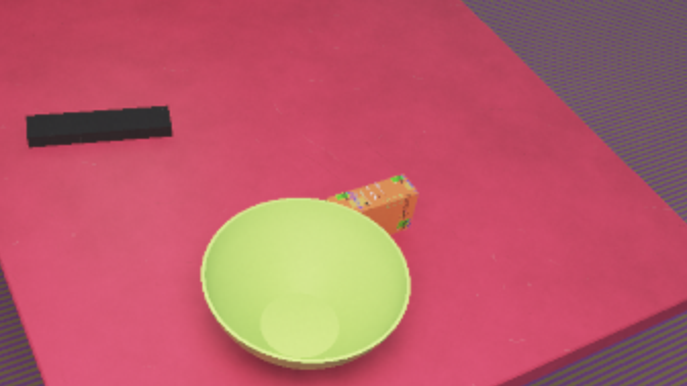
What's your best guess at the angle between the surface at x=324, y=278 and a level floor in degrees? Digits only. 48
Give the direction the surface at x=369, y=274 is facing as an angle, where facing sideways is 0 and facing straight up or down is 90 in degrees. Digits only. 35
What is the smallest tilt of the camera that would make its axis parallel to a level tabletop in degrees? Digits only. 45
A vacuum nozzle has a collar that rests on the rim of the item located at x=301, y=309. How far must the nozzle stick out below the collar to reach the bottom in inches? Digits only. 2.8
